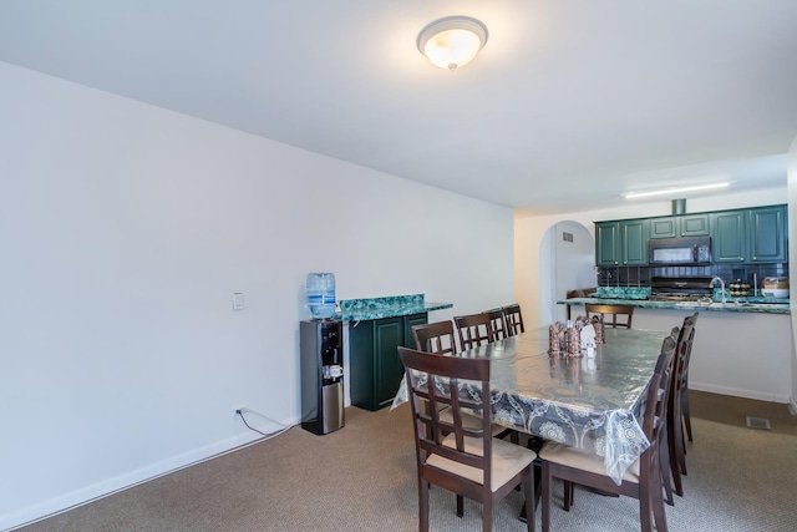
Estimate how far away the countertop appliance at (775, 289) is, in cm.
538.7
